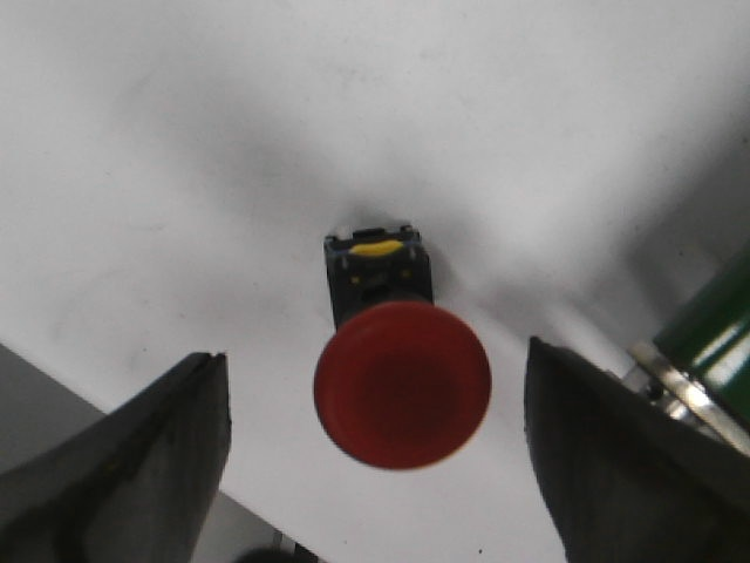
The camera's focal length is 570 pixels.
Estimate depth: the red button at (402, 374). [millimeters] Use a full sentence.
=> Along the camera's viewing axis, the red button at (402, 374) is 122 mm out.
is the red button at (402, 374) thinner than 20 mm across
=> No.
